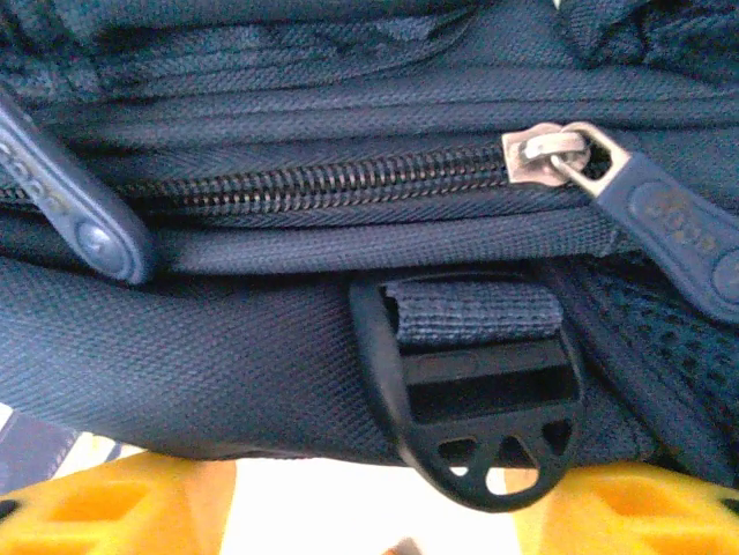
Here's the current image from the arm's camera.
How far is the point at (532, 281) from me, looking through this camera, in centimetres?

8.2

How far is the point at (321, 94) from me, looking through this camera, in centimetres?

7.9

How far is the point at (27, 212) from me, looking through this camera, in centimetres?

7.7

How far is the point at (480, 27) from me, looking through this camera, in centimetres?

8.6

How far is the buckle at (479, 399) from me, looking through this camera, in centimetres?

7.2

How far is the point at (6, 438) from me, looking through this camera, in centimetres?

33.1

